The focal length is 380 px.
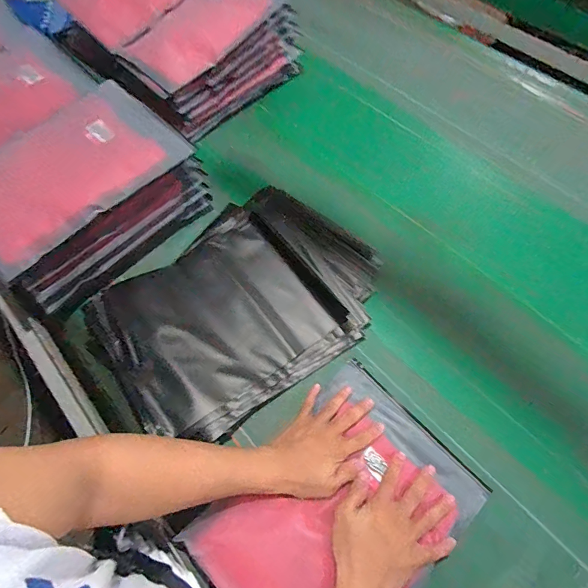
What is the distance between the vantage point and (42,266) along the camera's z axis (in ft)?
1.873

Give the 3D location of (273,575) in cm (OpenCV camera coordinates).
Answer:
(-2.4, 33.1, 44.1)

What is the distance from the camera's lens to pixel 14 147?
23.84 inches

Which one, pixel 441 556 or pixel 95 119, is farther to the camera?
pixel 95 119

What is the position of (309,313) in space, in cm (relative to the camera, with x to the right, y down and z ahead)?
(2.7, 3.3, 63.4)

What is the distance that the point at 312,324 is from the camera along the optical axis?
622mm

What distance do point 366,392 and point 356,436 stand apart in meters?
0.068

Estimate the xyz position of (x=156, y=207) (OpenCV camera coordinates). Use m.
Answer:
(-0.239, -0.150, 0.656)

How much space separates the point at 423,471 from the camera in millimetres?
509

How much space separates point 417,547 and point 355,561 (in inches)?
3.27

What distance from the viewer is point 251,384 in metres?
0.565

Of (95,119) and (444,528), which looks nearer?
(444,528)

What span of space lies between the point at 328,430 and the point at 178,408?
0.216 m

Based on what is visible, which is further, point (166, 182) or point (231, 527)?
point (166, 182)

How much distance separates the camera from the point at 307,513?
47.5 cm

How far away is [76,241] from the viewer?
0.585 m

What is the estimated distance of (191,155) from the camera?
64.1 centimetres

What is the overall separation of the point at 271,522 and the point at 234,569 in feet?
0.205

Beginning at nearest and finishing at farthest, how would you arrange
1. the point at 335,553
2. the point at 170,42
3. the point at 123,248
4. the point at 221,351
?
1. the point at 335,553
2. the point at 221,351
3. the point at 123,248
4. the point at 170,42

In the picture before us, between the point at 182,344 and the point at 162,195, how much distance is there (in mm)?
260

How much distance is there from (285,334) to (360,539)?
0.973 ft

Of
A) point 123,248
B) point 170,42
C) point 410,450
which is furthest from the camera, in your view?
point 170,42

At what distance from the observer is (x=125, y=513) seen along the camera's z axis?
37.9 centimetres
